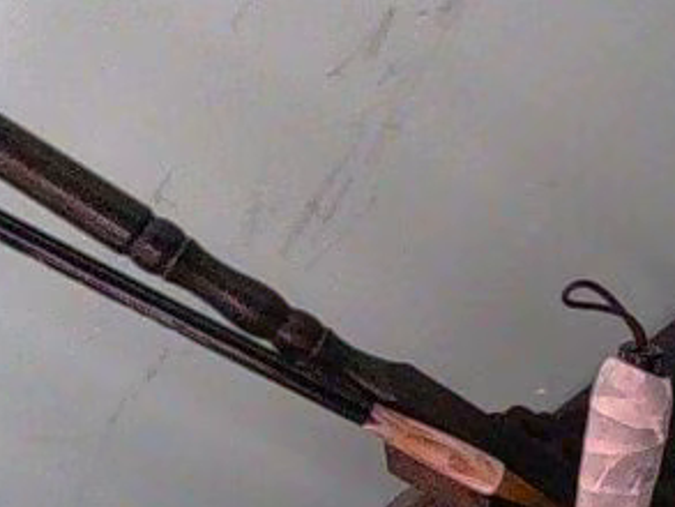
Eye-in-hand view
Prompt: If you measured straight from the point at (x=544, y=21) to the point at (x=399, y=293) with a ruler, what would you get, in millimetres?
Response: About 153 millimetres

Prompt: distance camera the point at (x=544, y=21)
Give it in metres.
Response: About 0.333 metres

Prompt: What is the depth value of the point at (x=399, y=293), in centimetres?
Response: About 43.3 centimetres

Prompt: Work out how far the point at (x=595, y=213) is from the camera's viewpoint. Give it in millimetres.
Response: About 377 millimetres

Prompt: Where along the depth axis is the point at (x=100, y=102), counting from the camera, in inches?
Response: About 16.1 inches

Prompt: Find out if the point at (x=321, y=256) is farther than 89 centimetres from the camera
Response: Nope

